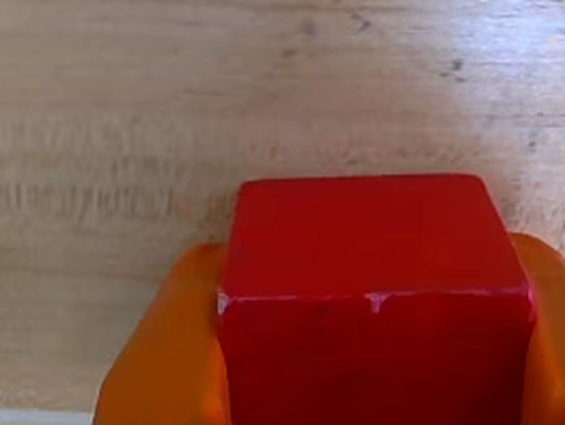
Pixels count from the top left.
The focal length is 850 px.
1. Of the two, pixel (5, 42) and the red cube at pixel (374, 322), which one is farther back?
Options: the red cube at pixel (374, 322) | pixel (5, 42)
pixel (5, 42)
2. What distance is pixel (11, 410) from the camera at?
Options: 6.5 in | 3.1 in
6.5 in
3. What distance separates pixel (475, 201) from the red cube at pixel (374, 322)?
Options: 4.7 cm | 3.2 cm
3.2 cm
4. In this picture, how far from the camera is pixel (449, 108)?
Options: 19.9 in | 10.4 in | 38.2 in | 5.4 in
5.4 in
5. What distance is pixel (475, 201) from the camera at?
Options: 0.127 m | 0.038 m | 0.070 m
0.127 m
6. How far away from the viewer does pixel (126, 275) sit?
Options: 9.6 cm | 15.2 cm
15.2 cm
